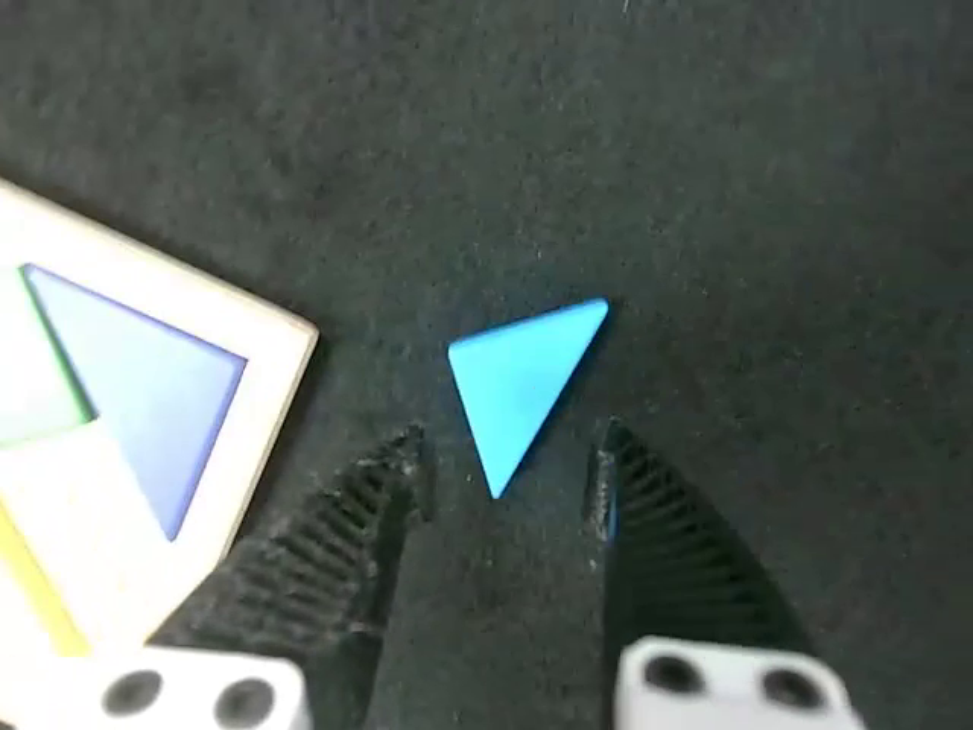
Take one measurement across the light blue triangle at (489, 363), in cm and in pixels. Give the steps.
Actual size ≈ 2.5 cm
Endpoints: (454, 342), (555, 402)
Size in pixels = √((555 - 454)² + (402 - 342)²) = 117 px
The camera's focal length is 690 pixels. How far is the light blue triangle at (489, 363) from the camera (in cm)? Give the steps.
Distance = focal length · actual size / size in pixels = 690 · 2.5 / 117 = 14.7 cm
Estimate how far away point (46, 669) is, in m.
0.17
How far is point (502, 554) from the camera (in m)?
0.16
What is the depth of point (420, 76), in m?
0.14
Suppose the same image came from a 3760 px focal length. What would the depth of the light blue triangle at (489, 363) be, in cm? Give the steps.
Distance = focal length · actual size / size in pixels = 3760 · 2.5 / 117 = 80.3 cm
